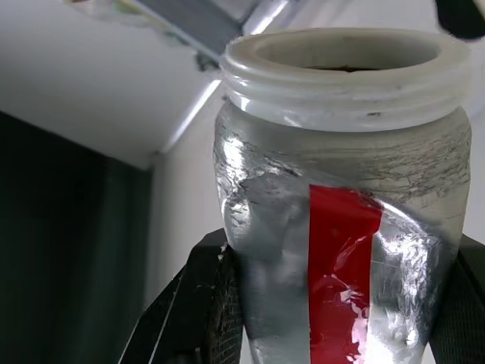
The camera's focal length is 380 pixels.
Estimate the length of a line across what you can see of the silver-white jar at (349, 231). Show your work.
Actual size ≈ 4.4 cm
Opposite edges: (226, 231), (461, 231)
Size in the image = 461 - 226 = 235 px
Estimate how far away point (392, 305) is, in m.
0.07
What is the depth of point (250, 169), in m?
0.06
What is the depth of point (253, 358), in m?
0.09
